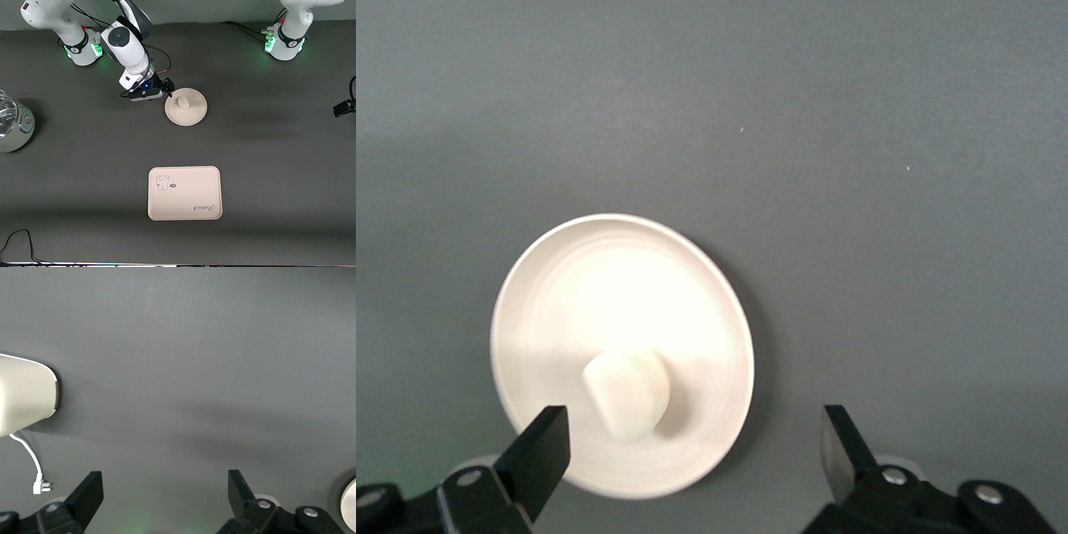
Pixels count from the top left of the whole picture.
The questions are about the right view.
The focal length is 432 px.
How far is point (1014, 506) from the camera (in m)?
0.092
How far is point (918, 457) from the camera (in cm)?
27.2
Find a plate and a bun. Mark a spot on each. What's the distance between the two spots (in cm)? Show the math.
Plate: pixel (690, 278), depth ≈ 29.6 cm
Bun: pixel (625, 395), depth ≈ 28.8 cm
Gap across the image ≈ 8.9 cm
Depth gap = 29.6 − 28.8 = 0.8 cm
Total distance = √(gap across the image² + depth gap²) = √(8.9² + 0.8²) = 8.9 cm
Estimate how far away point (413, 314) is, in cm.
36.5
